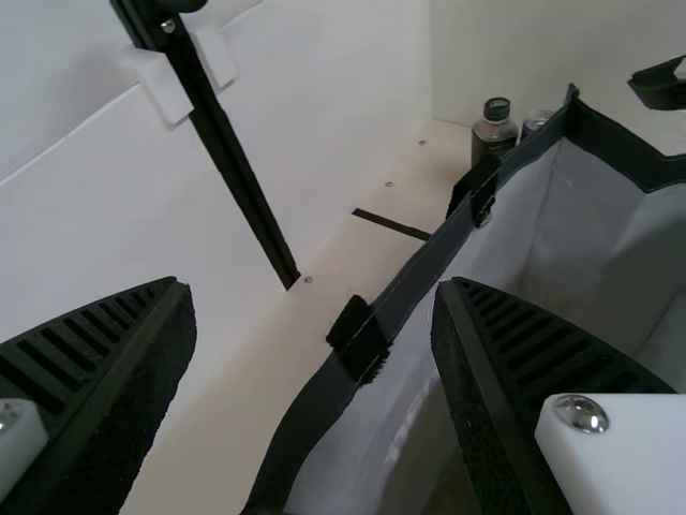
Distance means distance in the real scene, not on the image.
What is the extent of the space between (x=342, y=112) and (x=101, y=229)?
401 mm

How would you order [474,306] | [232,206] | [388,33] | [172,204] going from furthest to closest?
[388,33] → [232,206] → [172,204] → [474,306]

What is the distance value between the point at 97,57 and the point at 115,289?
236 mm

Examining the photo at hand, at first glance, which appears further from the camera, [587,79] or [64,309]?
[587,79]

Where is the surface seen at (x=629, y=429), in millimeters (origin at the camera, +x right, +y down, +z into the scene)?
(43, 27, 62)

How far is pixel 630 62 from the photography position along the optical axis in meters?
0.64

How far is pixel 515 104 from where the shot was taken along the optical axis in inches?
31.81

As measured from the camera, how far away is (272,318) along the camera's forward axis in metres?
0.70

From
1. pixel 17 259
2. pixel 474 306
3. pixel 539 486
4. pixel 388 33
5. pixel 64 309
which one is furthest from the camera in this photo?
pixel 388 33

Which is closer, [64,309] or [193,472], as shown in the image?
[64,309]

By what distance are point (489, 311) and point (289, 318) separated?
61.1 centimetres

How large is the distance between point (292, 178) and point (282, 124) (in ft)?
0.28

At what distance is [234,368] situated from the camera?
65.7 centimetres

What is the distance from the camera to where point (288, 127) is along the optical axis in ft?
1.92

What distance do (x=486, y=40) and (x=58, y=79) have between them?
680 millimetres

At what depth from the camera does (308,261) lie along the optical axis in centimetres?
74.0

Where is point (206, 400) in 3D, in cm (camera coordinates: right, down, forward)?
(-20.8, 22.8, 63.3)

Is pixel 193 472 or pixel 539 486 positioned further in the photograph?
pixel 193 472

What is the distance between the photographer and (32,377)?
0.251ft

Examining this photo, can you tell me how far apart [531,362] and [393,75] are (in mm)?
751

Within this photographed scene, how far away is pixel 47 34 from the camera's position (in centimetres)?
33.5

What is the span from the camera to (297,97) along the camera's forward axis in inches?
22.71

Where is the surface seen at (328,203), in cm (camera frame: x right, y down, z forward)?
(-2.5, -8.3, 73.1)
